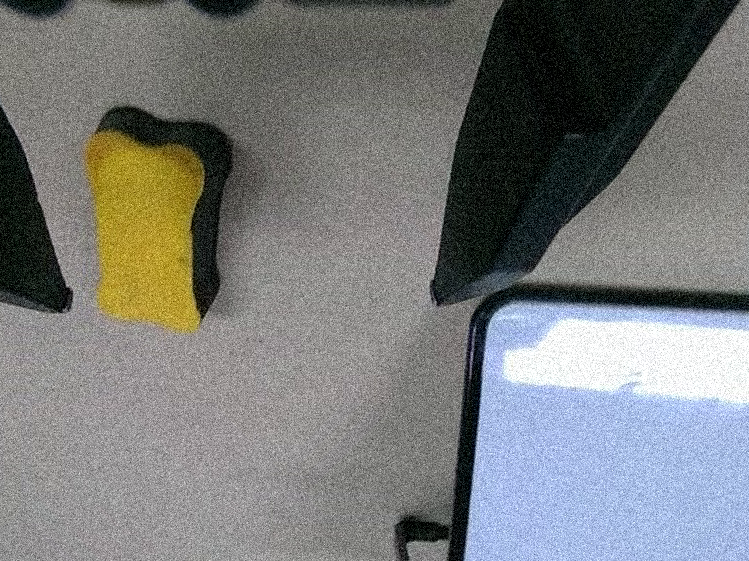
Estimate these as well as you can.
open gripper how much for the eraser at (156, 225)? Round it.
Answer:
About 4 cm.
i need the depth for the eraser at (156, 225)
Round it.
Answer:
About 16 cm.
